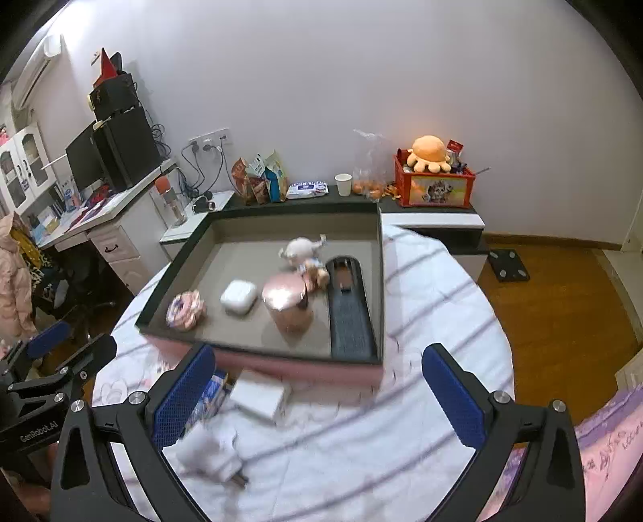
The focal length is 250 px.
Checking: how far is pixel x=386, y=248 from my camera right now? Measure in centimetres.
About 34.7 centimetres
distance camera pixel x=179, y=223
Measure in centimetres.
About 108.7 centimetres
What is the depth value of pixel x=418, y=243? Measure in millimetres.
About 346 millimetres
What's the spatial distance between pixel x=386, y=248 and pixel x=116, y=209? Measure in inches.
About 41.5 inches
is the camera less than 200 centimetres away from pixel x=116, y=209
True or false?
True
